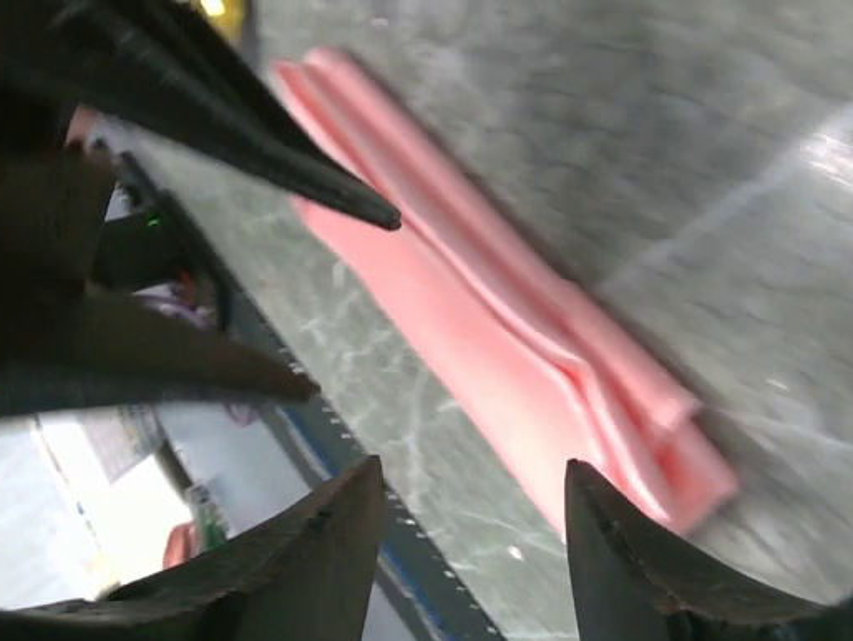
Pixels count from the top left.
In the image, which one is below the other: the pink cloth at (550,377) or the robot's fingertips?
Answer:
In the image, the robot's fingertips are below the pink cloth at (550,377).
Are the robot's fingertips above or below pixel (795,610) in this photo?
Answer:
The robot's fingertips appear above pixel (795,610) in the photo.
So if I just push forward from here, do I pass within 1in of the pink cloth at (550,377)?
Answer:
No
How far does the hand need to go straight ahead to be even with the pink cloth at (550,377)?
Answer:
The pink cloth at (550,377): 0.066m.
